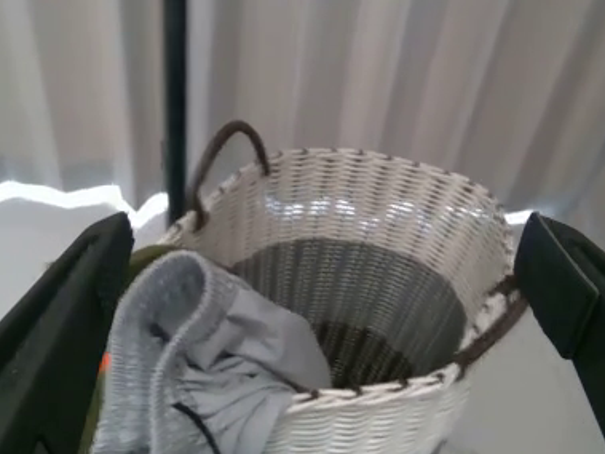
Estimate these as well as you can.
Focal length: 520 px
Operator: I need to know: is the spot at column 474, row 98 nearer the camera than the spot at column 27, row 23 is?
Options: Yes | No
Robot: No
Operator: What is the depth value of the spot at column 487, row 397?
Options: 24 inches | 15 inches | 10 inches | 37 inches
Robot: 37 inches
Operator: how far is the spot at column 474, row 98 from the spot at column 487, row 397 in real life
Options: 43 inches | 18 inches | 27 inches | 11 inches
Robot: 27 inches
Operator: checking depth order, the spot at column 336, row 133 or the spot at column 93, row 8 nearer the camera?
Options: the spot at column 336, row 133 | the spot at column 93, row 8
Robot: the spot at column 93, row 8
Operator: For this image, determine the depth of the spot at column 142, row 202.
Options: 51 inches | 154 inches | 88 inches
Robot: 51 inches
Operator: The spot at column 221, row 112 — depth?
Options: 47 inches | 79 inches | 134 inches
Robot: 47 inches
